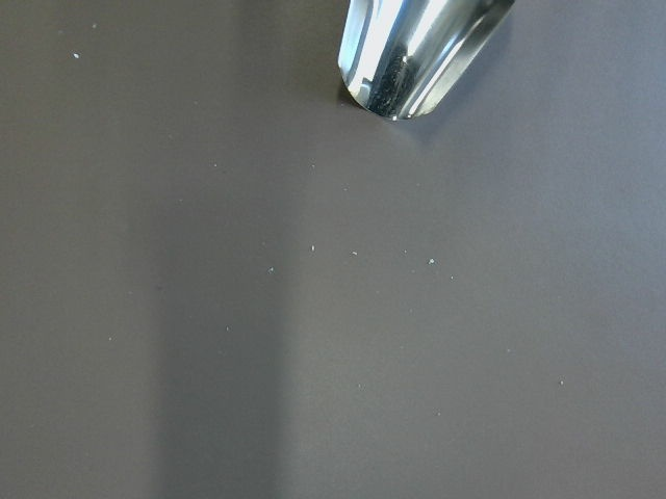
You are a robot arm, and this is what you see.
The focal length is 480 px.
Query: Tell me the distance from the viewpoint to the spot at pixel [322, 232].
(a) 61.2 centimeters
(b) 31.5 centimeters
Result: b
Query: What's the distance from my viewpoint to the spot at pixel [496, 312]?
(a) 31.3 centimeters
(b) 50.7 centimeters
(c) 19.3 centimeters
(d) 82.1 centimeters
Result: a
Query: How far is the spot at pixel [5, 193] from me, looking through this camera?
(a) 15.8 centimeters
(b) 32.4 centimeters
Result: b
